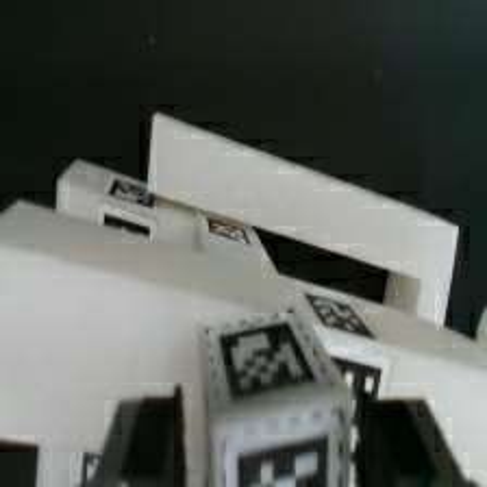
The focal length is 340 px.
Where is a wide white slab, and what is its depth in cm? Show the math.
Location: (188, 164)
Endpoints: (151, 153), (451, 276)
Size in pixels = √((451 − 151)² + (276 − 153)²) = 324 px
Actual size ≈ 16.8 cm
Depth = focal length × actual size ÷ size in pixels = 340 × 16.8 ÷ 324 = 17.6 cm
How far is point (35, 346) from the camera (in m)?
0.09
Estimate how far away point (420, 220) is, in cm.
18.9
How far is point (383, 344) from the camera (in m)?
0.11
